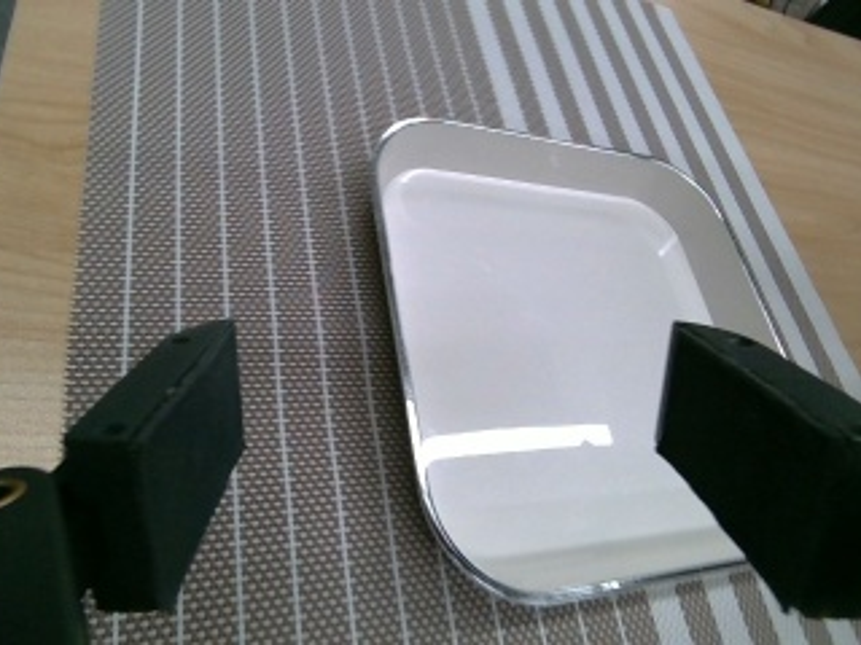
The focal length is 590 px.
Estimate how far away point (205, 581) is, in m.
0.131
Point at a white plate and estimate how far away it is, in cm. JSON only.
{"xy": [558, 245], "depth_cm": 22.0}
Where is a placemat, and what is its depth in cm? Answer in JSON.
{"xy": [251, 92], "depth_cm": 19.9}
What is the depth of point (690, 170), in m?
0.276
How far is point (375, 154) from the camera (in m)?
0.197
